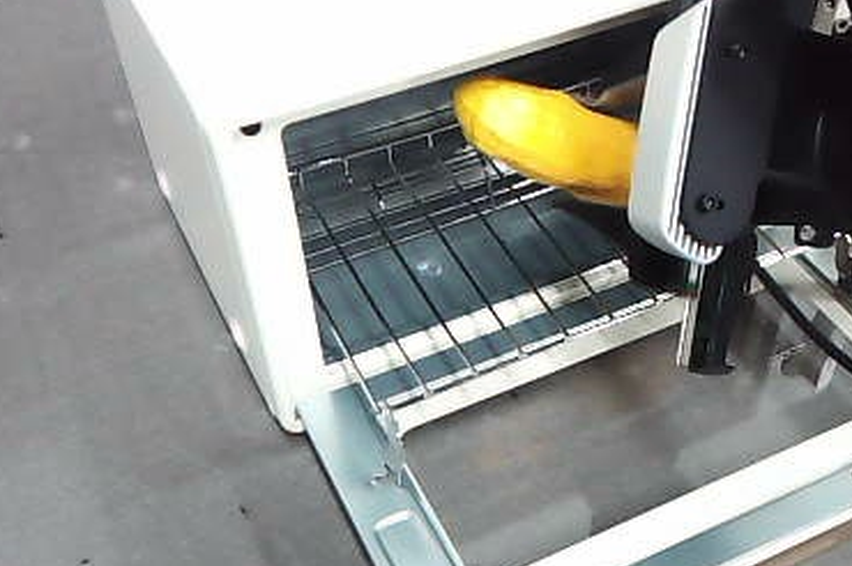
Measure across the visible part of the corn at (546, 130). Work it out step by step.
Actual size ≈ 3.2 cm
Edges: (528, 175), (563, 93)
Size in the image = √((563 - 528)² + (175 - 93)²) = 89 px
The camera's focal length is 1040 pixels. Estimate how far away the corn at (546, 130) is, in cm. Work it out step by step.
Depth = focal length · actual size / size in the image = 1040 · 3.2 / 89 = 37.4 cm
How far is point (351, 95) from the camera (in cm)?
36.3
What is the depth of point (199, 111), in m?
0.351
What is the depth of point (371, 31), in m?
0.378
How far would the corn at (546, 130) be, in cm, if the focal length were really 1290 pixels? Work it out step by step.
Depth = focal length · actual size / size in the image = 1290 · 3.2 / 89 = 46.4 cm
